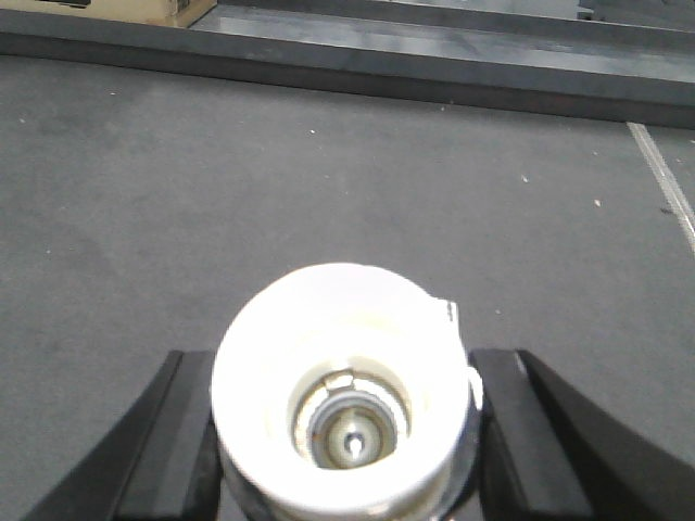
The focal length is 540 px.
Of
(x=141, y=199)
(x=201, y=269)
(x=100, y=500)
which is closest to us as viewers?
(x=100, y=500)

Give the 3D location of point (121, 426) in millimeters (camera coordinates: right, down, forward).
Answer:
(-37, 30, 88)

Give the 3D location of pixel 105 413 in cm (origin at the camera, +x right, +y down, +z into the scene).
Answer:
(-20.0, 14.2, 45.0)

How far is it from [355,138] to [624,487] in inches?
29.32

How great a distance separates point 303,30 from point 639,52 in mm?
620

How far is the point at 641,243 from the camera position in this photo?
66.9cm

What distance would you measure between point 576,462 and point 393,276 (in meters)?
0.051

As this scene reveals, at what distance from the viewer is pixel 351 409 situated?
0.352 ft

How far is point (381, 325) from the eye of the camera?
11.4cm

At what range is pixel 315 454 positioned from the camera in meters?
0.101

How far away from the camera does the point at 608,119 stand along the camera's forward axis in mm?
882

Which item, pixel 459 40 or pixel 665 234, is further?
pixel 459 40

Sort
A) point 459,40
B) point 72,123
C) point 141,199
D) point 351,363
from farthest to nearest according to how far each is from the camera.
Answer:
point 459,40 → point 72,123 → point 141,199 → point 351,363

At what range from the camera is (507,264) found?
622 mm

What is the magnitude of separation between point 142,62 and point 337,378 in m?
0.916

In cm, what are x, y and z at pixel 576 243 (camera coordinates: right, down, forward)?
(27.9, 0.1, 65.9)

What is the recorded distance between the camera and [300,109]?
838 mm

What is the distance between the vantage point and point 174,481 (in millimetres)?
77

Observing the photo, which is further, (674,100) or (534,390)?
(674,100)

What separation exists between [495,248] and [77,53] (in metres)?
0.748

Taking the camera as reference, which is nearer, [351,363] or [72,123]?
[351,363]

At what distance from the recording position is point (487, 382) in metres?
0.096
